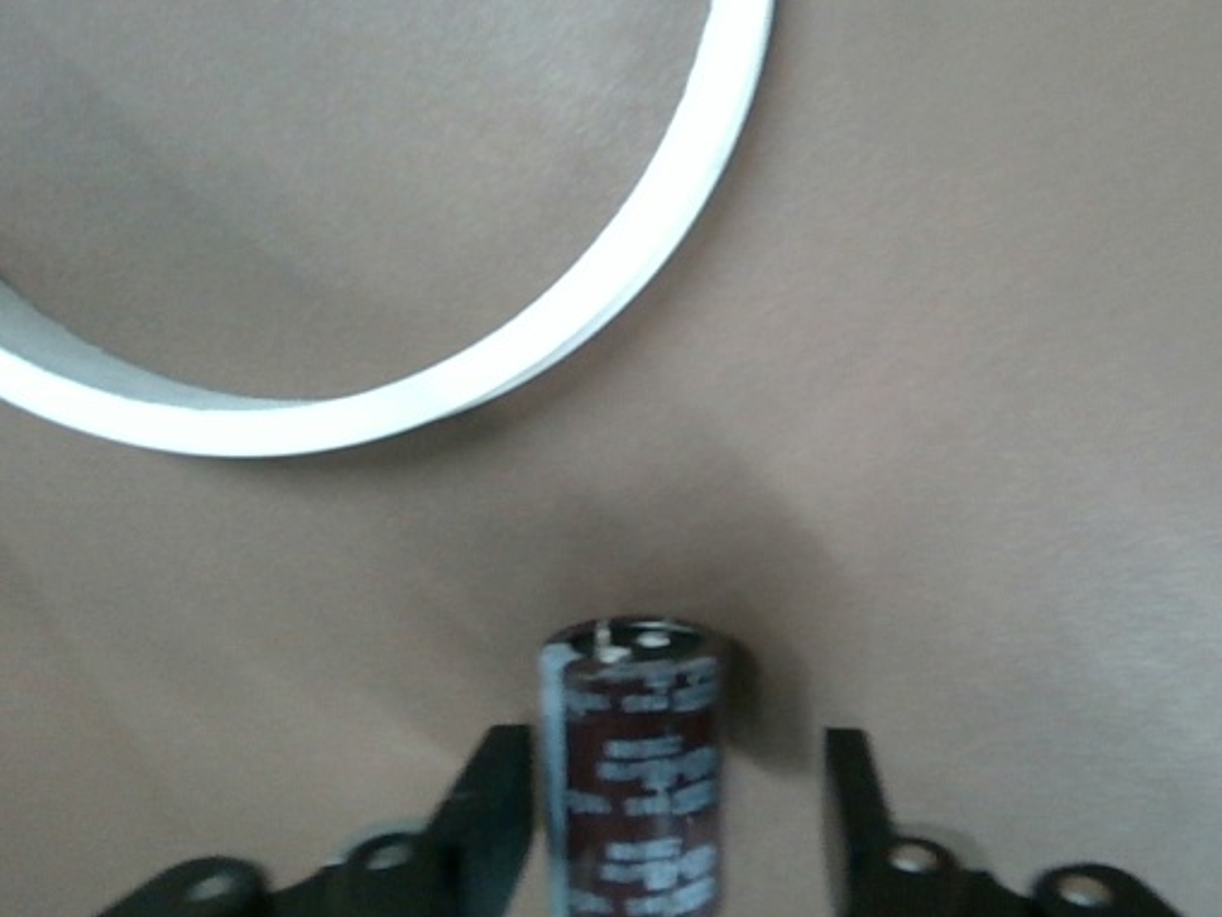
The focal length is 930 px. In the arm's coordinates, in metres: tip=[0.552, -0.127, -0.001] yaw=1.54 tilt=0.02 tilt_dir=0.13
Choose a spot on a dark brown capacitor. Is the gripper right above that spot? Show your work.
Dark brown capacitor: pixel (637, 795)
Going straight down, the gripper lands at: (674, 808)
Gap right in the image ≈ -0.003 m
Gap up in the image ≈ 0.013 m
Image right, in the arm's axes = (cos(yaw), sin(yaw)) = (cos(1.54), sin(1.54)) = (0.031, 1.000)
Image up, in the arm's axes = (-sin(yaw), cos(yaw)) = (-1.000, 0.031)
Move = gap right × image right + gap up × image up = -0.003 × (0.031, 1.000) + 0.013 × (-1.000, 0.031) = (-0.013, -0.003) m
Target = tip + move = (0.552, -0.127) + (-0.013, -0.003) = (0.539, -0.130) m
Length of the move = √((-0.013)² + (-0.003)²) = 0.013 m
Lined up (within 0.02 m)? 0.013 < 0.02, so yes
